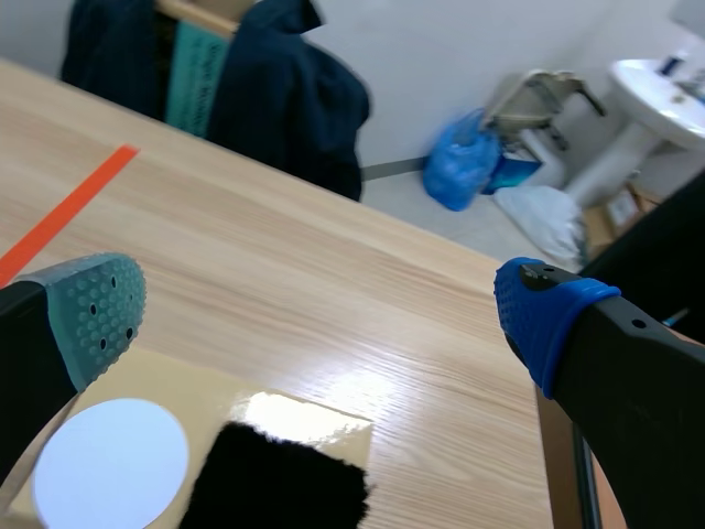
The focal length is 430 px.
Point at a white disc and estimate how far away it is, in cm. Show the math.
Location: (111, 468)
Endpoints: (38, 463), (186, 463)
Span in the image = 186 − 38 = 148 px
Real span ≈ 7.0 cm
Depth = focal length × real span ÷ span in the image = 430 × 7.0 ÷ 148 = 20.3 cm
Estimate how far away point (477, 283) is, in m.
0.570
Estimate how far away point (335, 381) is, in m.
0.412
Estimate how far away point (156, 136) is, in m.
0.532
